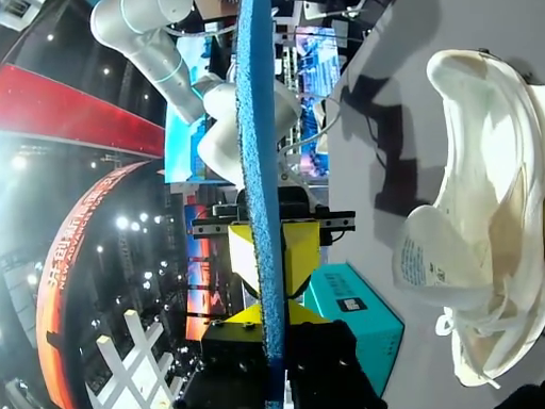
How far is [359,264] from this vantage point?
1.843ft

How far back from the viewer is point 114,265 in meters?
3.945

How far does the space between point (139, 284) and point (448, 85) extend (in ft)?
20.135

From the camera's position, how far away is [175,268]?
6228mm

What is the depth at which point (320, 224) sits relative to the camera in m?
0.171

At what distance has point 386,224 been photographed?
413mm

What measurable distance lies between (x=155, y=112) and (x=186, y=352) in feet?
23.679

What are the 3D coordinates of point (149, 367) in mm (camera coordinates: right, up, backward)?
(-3029, -3769, -3694)

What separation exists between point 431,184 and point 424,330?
22.4 centimetres

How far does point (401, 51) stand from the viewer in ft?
0.918

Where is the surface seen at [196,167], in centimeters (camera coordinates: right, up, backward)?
(-79.5, 38.8, -224.6)

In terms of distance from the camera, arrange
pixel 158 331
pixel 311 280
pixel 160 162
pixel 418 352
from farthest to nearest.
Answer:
1. pixel 160 162
2. pixel 158 331
3. pixel 311 280
4. pixel 418 352

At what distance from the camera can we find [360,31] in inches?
70.48

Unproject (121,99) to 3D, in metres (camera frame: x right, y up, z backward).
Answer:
(-3.550, 2.492, -3.987)

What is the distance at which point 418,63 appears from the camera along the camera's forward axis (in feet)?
0.801

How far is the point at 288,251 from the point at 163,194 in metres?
6.587

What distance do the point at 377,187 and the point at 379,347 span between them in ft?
1.081

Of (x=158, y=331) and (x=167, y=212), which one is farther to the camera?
(x=167, y=212)

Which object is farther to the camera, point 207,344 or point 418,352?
point 418,352

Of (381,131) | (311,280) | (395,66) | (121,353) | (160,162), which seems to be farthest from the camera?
(160,162)

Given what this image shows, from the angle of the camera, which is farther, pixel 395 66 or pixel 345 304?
pixel 345 304

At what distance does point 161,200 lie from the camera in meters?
5.794

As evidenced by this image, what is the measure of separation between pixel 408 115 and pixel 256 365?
396mm
